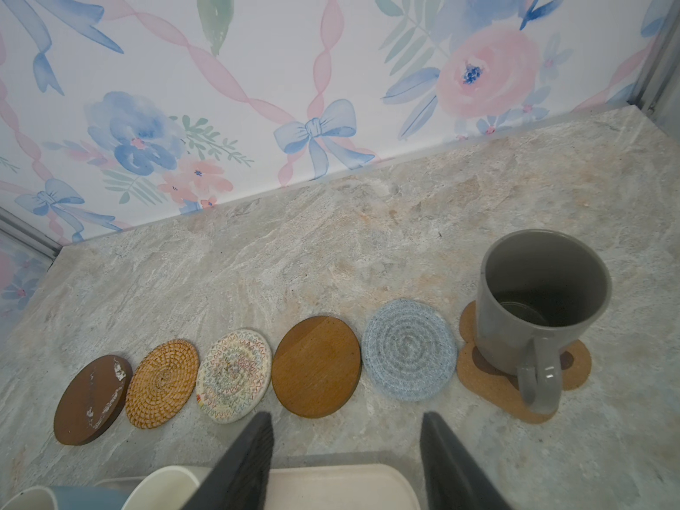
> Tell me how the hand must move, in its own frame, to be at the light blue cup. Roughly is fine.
0.23 metres to the left, 0.18 metres down, 0.07 metres forward
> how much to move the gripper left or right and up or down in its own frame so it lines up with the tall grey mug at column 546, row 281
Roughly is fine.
0.18 metres to the right, 0.04 metres down
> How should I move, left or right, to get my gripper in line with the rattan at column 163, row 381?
Left
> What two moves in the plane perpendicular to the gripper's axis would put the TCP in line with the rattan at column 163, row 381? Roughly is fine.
0.24 metres to the left, 0.22 metres down
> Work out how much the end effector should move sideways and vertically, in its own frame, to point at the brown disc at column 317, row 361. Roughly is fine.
0.03 metres to the left, 0.16 metres down
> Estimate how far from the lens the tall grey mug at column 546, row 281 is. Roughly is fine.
0.26 metres
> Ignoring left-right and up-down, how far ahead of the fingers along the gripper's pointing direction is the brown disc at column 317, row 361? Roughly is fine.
0.19 metres
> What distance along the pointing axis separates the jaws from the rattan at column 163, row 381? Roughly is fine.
0.22 metres
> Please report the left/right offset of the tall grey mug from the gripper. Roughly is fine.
0.18 metres to the right
